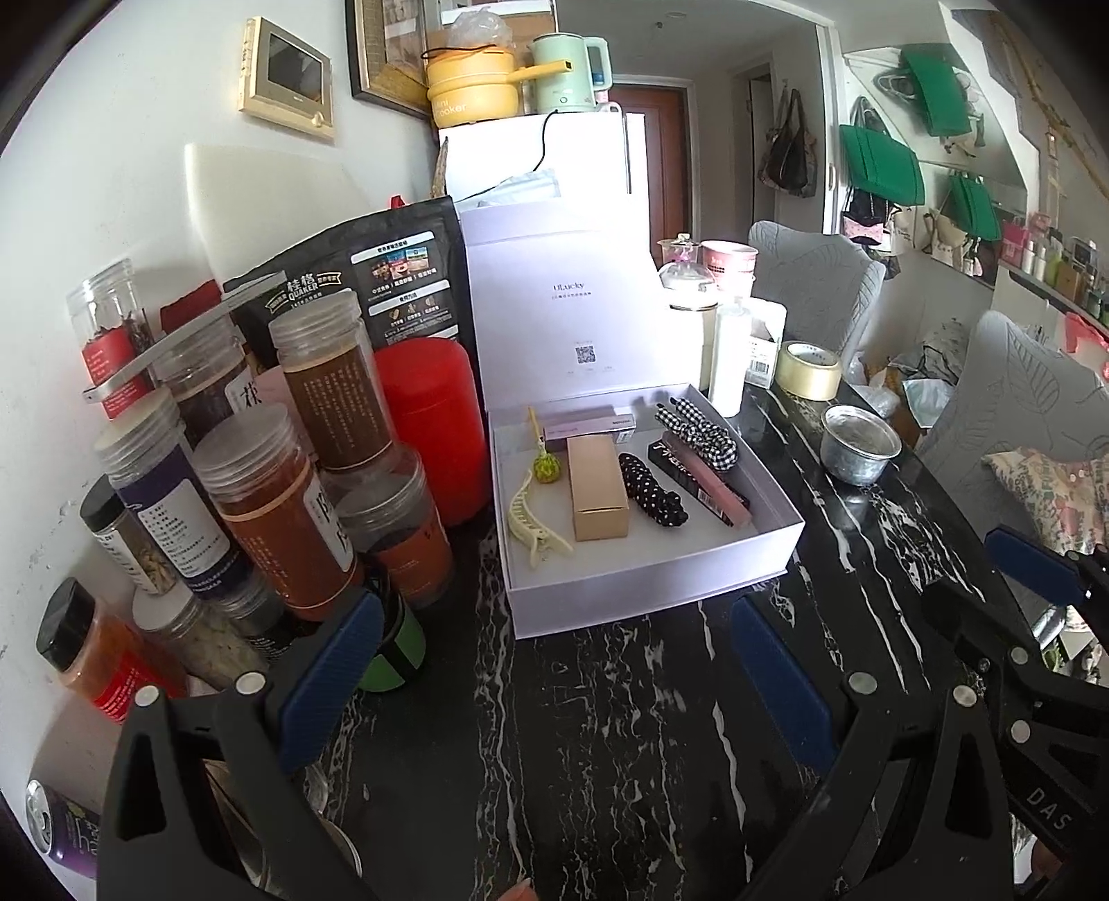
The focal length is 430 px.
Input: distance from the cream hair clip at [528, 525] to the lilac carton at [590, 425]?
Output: About 4.8 inches apart.
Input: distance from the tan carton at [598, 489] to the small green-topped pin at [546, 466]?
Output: About 2.8 inches apart.
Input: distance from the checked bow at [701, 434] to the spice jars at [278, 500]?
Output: About 13.7 inches apart.
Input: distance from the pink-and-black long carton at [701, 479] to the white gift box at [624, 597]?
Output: About 5.5 inches apart.
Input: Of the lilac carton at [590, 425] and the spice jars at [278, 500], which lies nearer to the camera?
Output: It looks like the spice jars is nearer.
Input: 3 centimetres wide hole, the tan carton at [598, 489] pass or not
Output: nope
